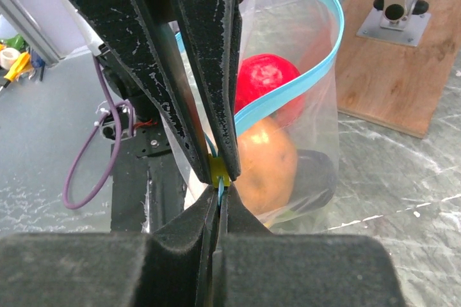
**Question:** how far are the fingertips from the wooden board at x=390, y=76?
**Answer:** 40.1cm

